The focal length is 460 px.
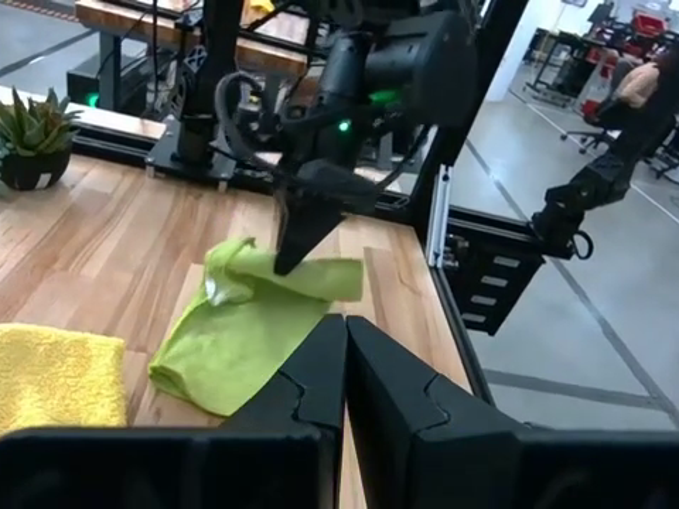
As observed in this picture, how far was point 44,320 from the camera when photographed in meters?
0.405

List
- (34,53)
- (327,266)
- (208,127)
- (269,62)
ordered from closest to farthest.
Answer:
(327,266) < (208,127) < (269,62) < (34,53)

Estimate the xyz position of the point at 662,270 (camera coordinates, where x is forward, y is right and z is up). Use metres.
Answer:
(3.242, 2.193, -0.112)

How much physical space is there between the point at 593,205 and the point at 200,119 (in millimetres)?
625

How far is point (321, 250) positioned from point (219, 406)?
29.3 cm

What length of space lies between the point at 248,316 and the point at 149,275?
5.29 inches

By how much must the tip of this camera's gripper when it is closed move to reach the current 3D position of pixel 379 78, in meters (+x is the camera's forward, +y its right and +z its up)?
(0.248, 0.028, 0.156)

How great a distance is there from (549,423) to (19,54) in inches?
158.47

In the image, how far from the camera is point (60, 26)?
13.052ft

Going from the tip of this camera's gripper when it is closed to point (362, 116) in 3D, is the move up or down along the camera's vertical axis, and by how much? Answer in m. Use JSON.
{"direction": "up", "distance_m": 0.128}

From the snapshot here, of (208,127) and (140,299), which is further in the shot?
(208,127)

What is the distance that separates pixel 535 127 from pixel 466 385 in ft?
17.345

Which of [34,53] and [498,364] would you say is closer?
[498,364]

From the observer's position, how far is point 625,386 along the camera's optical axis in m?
2.078

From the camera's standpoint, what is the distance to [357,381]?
8.6 cm

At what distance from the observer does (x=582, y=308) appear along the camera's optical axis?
8.271 ft

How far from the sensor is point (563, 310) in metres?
2.470

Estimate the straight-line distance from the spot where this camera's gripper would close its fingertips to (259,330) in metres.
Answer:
0.346

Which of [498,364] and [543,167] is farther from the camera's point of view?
[543,167]

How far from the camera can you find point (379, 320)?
0.544 m

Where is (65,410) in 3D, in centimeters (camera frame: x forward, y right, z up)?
(28.0, -17.6, -10.0)

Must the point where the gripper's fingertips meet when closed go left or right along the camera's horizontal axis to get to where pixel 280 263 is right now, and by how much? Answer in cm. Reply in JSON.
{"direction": "left", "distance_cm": 5.5}

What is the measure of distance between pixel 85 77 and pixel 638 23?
217.71 inches

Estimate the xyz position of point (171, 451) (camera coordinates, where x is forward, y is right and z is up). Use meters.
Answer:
(0.034, -0.013, -0.015)

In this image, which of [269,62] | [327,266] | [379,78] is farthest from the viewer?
[269,62]

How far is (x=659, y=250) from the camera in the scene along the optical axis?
3533 mm

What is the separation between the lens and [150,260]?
0.514 m
